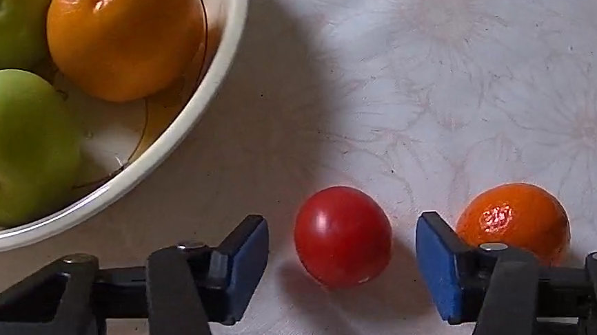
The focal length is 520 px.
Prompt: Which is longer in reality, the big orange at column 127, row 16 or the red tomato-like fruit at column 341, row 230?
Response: The big orange

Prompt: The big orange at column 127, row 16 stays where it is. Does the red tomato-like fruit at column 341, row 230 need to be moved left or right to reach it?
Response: Left

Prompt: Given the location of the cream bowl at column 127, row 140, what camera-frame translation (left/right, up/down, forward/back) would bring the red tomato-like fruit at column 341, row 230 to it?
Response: 3 inches left; 1 inch up; 1 inch forward

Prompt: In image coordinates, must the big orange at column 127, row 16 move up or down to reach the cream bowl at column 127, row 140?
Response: Down

